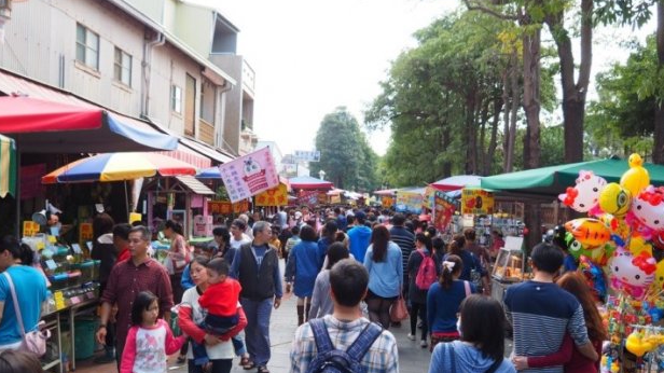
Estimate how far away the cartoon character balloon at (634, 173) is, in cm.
505.5
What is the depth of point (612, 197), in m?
4.992
